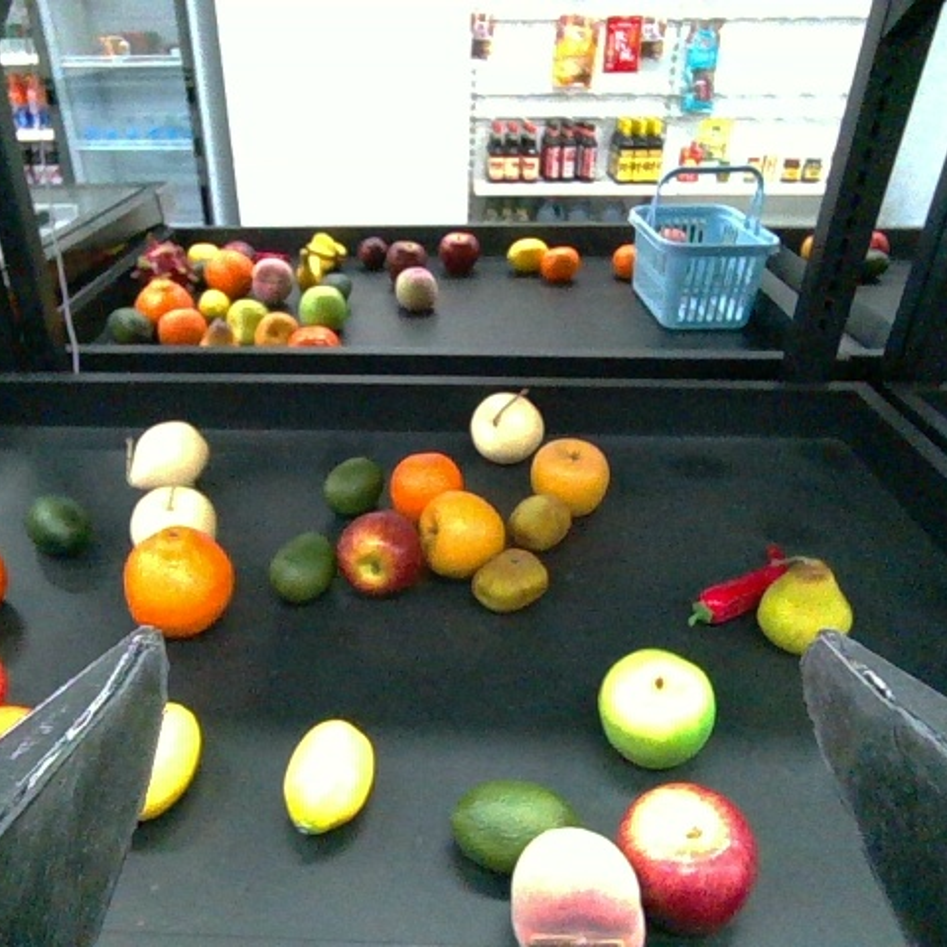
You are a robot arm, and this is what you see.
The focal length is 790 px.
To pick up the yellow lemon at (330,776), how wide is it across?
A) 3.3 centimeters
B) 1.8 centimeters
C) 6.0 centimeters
C)
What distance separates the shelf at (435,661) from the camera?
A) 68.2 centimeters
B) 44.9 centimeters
A)
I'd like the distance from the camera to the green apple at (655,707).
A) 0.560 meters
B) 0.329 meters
A)
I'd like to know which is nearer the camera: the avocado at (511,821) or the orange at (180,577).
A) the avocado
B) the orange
A)
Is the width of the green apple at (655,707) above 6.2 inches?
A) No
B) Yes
A)
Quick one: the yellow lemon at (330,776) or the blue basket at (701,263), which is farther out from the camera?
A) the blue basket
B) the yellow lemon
A)
